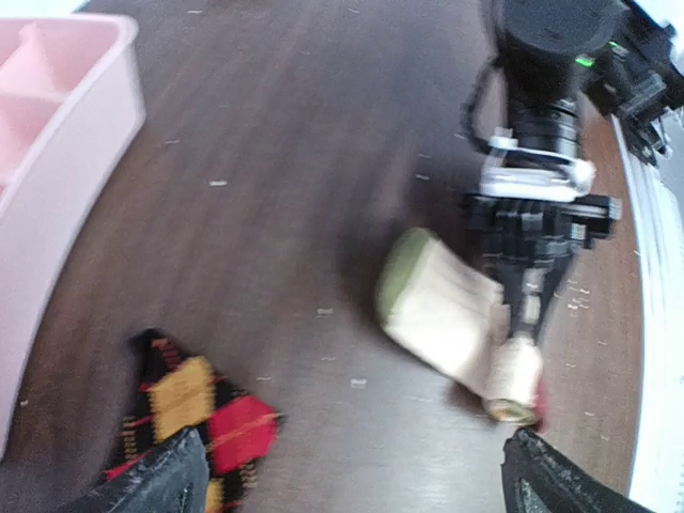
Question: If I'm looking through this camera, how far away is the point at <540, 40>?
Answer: 127 millimetres or so.

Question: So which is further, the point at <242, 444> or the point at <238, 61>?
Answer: The point at <238, 61> is deeper.

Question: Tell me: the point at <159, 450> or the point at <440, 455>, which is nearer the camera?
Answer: Going with the point at <159, 450>.

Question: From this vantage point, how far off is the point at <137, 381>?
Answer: Approximately 167 millimetres.

